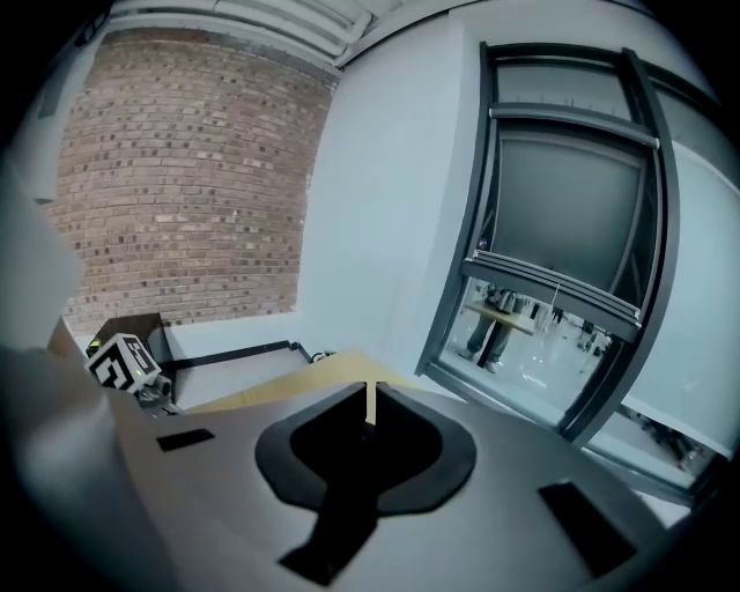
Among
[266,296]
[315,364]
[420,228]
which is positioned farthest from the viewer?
[266,296]

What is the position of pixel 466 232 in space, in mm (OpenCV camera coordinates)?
(437, -281, 706)

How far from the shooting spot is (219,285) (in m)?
1.038

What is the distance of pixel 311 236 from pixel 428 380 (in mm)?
1260

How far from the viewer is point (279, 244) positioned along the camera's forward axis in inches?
50.16

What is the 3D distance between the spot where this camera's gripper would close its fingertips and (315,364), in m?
0.385

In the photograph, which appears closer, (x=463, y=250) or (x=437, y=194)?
(x=437, y=194)

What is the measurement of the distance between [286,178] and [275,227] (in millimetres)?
381

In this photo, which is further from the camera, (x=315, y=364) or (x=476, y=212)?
(x=476, y=212)

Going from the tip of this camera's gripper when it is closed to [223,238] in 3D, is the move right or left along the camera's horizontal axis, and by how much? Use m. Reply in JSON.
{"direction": "left", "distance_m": 0.998}

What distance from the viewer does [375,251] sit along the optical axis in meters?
0.793

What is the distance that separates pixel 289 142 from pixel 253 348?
1.689m

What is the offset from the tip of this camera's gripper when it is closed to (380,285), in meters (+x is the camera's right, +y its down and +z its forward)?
(0.058, -0.099, 0.678)

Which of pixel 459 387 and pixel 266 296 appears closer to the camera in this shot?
pixel 459 387

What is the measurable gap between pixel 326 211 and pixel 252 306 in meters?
0.960

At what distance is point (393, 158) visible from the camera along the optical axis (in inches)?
25.88

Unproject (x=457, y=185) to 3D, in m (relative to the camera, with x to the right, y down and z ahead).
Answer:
(0.344, -0.431, 0.579)

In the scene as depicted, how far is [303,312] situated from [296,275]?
1.095 ft

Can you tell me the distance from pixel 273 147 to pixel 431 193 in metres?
1.205

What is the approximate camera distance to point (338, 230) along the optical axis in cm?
99.1

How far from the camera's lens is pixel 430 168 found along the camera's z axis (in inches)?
21.74

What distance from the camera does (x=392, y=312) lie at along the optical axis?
752 mm

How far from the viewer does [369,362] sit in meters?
0.495

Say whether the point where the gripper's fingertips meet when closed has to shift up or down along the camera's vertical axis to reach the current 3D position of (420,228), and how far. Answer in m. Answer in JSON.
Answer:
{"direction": "up", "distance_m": 0.304}

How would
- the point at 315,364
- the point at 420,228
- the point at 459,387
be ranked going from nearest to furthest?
the point at 315,364, the point at 420,228, the point at 459,387

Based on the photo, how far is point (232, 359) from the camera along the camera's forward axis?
119.5cm

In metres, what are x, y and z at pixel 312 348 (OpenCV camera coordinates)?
(-0.473, 0.446, 1.385)
